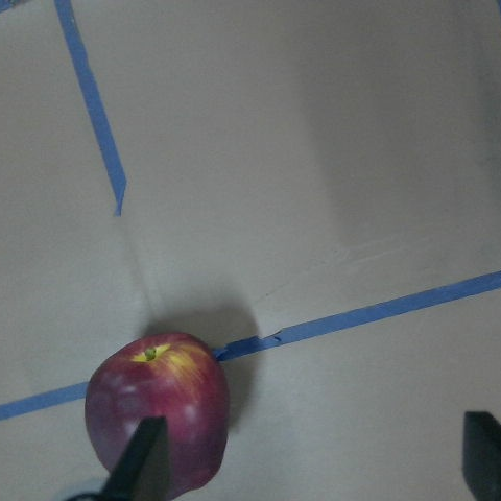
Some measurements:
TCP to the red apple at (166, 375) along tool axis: 8.1 centimetres
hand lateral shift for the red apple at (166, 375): left: 6.7 centimetres
